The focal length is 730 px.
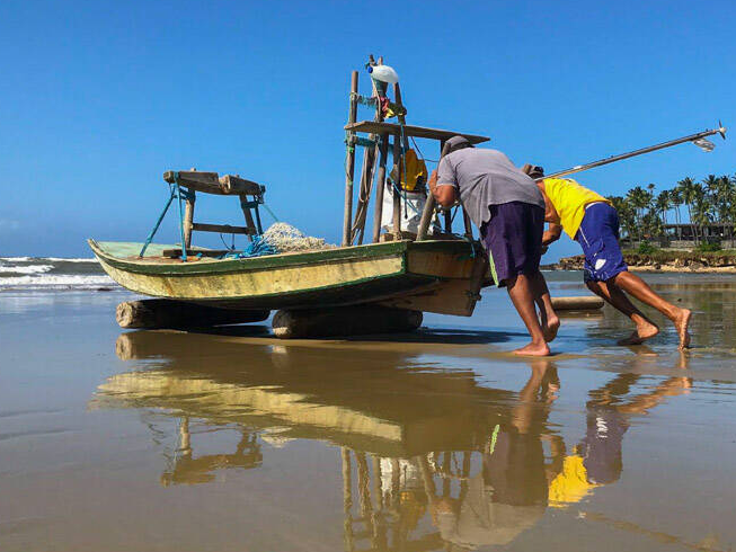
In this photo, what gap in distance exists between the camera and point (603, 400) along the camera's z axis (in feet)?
13.9

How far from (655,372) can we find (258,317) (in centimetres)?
718

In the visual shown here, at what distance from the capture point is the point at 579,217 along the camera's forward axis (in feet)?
22.9

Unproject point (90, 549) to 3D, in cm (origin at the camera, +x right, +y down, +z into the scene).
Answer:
(-80, 80, 226)

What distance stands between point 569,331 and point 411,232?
269 cm

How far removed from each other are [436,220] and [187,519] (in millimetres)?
6653

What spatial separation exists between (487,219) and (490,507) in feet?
14.4

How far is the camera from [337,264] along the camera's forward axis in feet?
26.3

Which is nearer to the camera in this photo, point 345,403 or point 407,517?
point 407,517

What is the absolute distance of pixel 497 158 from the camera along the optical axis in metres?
6.73

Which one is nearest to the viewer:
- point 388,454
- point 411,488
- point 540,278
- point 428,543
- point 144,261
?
point 428,543

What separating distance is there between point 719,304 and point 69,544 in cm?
1481

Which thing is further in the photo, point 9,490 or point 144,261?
point 144,261

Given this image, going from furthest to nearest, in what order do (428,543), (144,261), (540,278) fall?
1. (144,261)
2. (540,278)
3. (428,543)

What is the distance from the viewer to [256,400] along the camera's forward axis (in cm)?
466

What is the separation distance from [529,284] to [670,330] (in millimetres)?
3333

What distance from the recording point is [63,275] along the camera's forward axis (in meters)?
37.9

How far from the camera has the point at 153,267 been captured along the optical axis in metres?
10.2

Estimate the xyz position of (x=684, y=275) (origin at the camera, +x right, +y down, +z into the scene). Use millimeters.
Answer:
(22807, -8, 50568)

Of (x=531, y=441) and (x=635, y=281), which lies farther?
(x=635, y=281)

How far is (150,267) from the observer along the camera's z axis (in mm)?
10246

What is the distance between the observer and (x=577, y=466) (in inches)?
113

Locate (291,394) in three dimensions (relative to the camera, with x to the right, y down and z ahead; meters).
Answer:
(-0.49, 0.77, 4.81)
